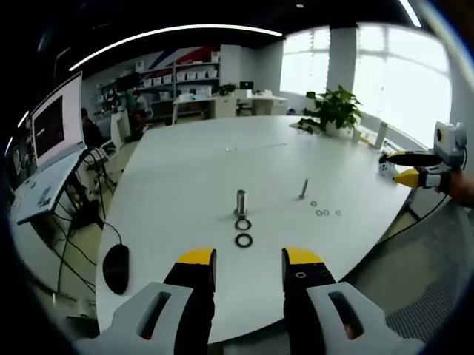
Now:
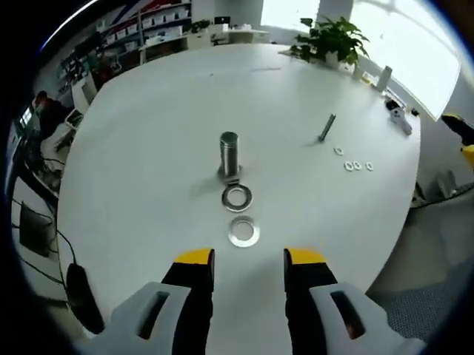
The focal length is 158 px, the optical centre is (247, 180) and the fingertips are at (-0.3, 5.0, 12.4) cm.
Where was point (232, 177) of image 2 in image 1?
[241, 214]
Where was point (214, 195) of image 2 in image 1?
[230, 223]
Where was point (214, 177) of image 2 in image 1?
[231, 213]
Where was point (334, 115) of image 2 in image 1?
[307, 180]
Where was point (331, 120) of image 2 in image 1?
[305, 183]
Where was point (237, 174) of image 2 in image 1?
[244, 213]
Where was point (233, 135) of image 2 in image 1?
[244, 191]
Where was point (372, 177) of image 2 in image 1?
[338, 220]
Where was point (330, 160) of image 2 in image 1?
[307, 209]
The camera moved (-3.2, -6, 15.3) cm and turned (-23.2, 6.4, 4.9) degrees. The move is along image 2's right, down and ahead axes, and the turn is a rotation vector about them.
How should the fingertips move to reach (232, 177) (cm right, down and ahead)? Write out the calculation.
Same point in image 1: (241, 214)
Lens distortion: small
Without the rotation = (241, 214) rotated by (23.2, -6.4, -4.9) degrees = (223, 150)
Shift in y = 150 - 177 = -27 px
Pixels from centre = 150 - 180 = -30 px
Depth = (focal length × move down - pixels from centre × move ahead) / shift = (158 × (-6) - (-30) × 15.3) / (-27) = (-948 - (-459)) / (-27) = -489 / (-27) = 18.1 cm
Right of the camera = (x - centre x) × depth / focal length = (232 - 247) × 18.1 / 158 = -1.7 cm
Down from the camera = (y - centre y) × depth / focal length = (177 - 180) × 18.1 / 158 = -0.3 cm
From the fingertips = (right, down, depth) - fingertips = (-1.7, -0.3, 18.1) - (-0.3, 5.0, 12.4) = (-1.4, -5.3, 5.7) cm
Between the fingers? no
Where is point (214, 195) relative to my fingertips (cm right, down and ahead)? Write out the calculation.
Same point in image 1: (230, 223)
Lens distortion: small
Without the rotation = (230, 223) rotated by (23.2, -6.4, -4.9) degrees = (213, 160)
Shift in y = 160 - 195 = -35 px
Pixels from centre = 160 - 180 = -20 px
Depth = (focal length × move down - pixels from centre × move ahead) / shift = (158 × (-6) - (-20) × 15.3) / (-35) = (-948 - (-306)) / (-35) = -642 / (-35) = 18.3 cm
Right of the camera = (x - centre x) × depth / focal length = (214 - 247) × 18.3 / 158 = -3.8 cm
Down from the camera = (y - centre y) × depth / focal length = (195 - 180) × 18.3 / 158 = 1.7 cm
From the fingertips = (right, down, depth) - fingertips = (-3.8, 1.7, 18.3) - (-0.3, 5.0, 12.4) = (-3.5, -3.3, 5.9) cm
Between the fingers? no
